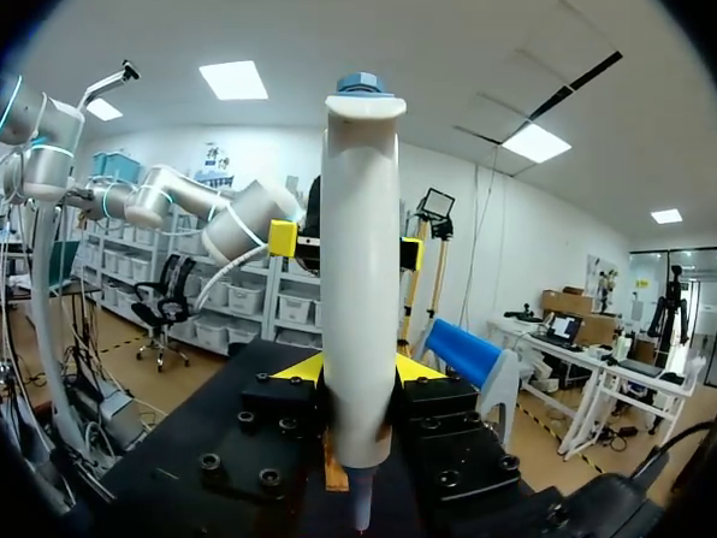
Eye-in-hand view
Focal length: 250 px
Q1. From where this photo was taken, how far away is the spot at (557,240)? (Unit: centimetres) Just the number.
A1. 288.6

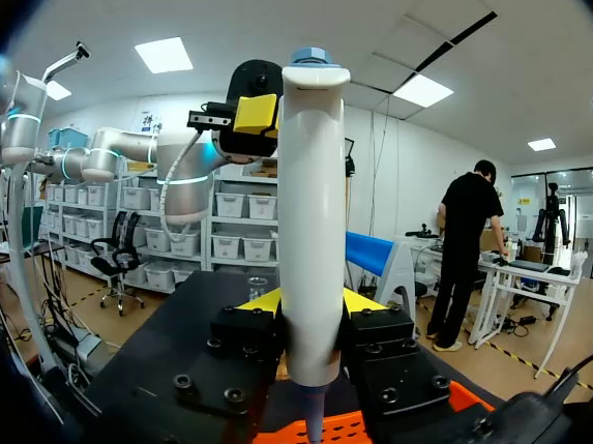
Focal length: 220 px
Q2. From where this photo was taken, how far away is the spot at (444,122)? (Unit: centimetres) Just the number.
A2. 263.7

